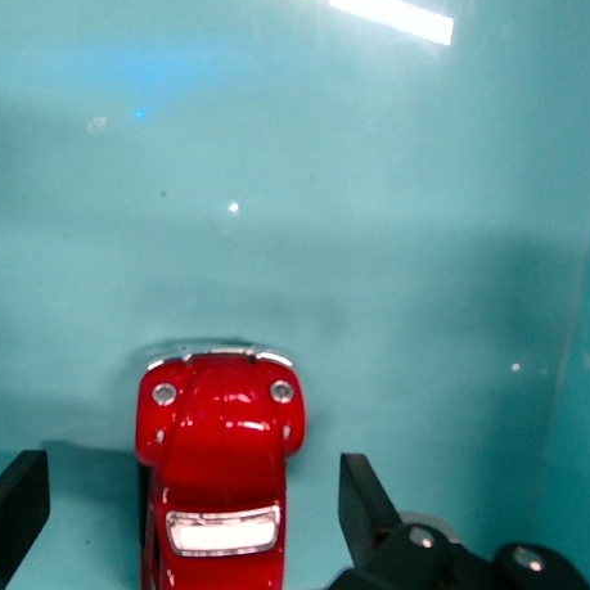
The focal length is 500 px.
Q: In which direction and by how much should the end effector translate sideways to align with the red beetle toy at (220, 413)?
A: Right 0.8 cm.
